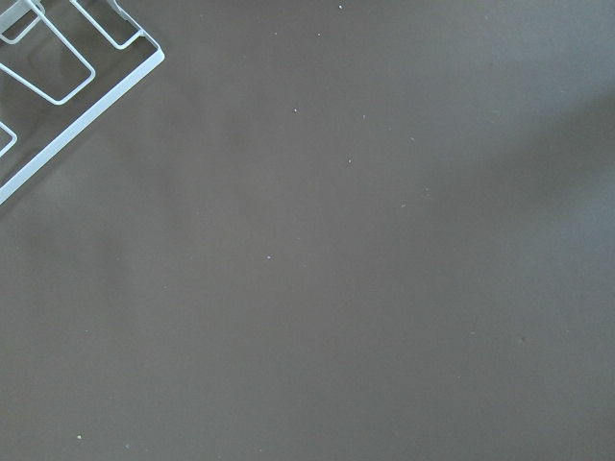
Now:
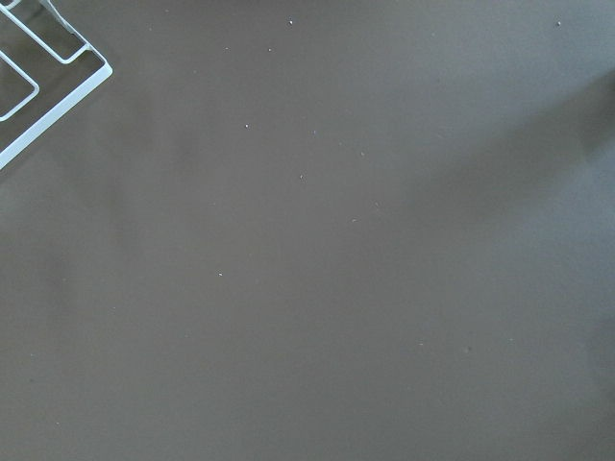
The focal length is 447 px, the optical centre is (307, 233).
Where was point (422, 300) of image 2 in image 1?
[473, 288]
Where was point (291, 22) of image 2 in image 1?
[341, 7]
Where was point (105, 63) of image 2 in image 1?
[158, 49]
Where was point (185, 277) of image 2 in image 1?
[234, 259]
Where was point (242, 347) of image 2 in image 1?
[289, 330]
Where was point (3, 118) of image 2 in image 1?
[60, 102]
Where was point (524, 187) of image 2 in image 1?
[581, 174]
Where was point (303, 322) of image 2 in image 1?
[350, 307]
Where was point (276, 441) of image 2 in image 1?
[322, 426]
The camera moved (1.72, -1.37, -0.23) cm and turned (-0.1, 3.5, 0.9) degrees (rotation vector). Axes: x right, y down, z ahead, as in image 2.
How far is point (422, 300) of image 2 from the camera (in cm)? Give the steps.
Match in image 1: (473, 288)
Lens distortion: small
Without the rotation = (473, 288) rotated by (0.1, -3.5, -0.9) degrees = (443, 284)
Parallax in x = 443 − 422 = 21 px
Pixels from centre = 443 − 307 = 136 px
Depth = (focal length × move right − pixels from centre × move ahead) ÷ parallax = (447 × 1.72 − 136 × (-0.23)) ÷ 21 = (768.84 − (-31.28)) ÷ 21 = 800.12 ÷ 21 = 38.1 cm
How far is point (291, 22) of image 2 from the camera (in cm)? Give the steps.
Match in image 1: (341, 7)
Lens distortion: small
Without the rotation = (341, 7) rotated by (0.1, -3.5, -0.9) degrees = (310, 6)
Parallax in x = 310 − 291 = 19 px
Pixels from centre = 310 − 307 = 3 px
Depth = (focal length × move right − pixels from centre × move ahead) ÷ parallax = (447 × 1.72 − 3 × (-0.23)) ÷ 19 = (768.84 − (-0.69)) ÷ 19 = 769.53 ÷ 19 = 40.5 cm
